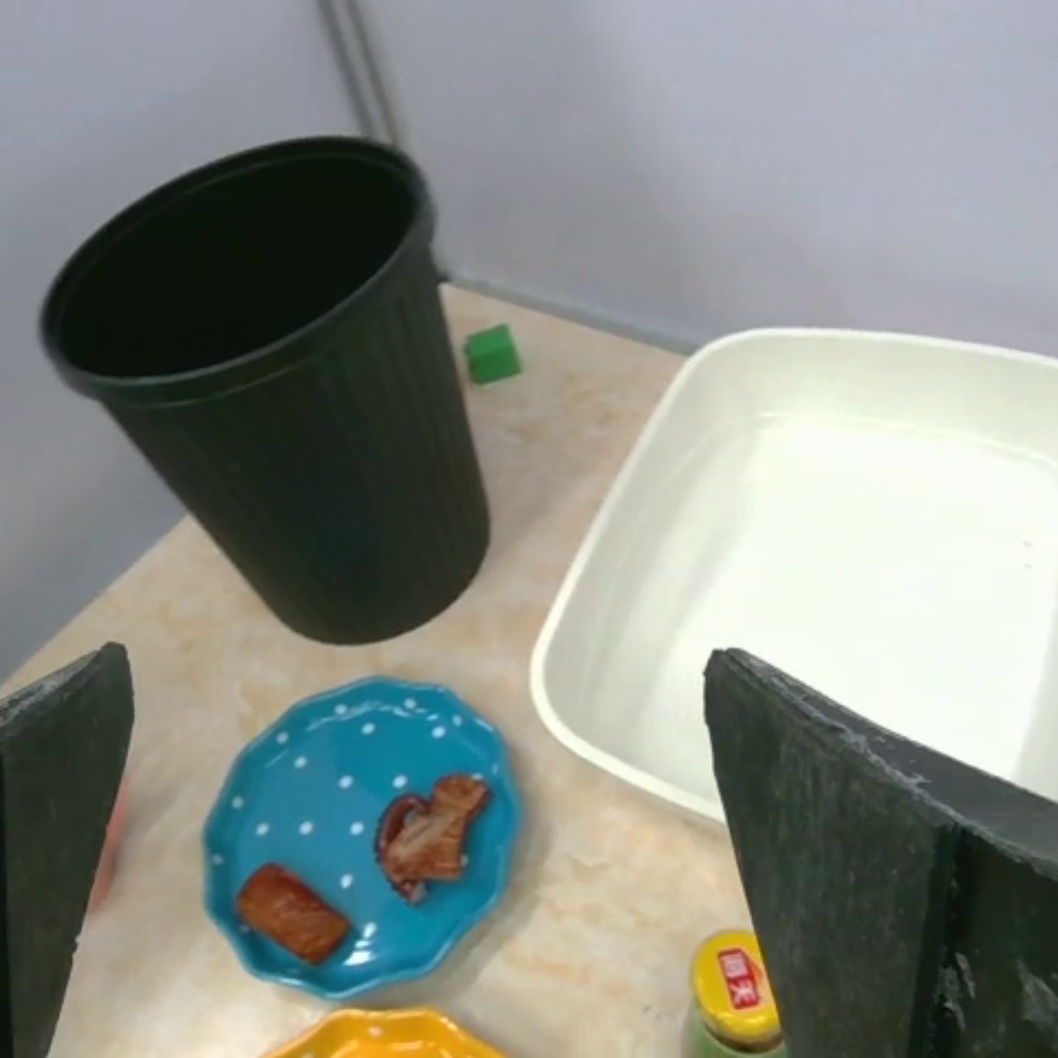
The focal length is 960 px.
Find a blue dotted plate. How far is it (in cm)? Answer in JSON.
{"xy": [360, 748], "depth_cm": 61.5}
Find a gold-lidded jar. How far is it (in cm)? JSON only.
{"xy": [735, 1003], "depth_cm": 30.1}
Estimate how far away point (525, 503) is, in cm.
73.0
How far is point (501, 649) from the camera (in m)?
0.648
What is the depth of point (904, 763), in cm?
9.6
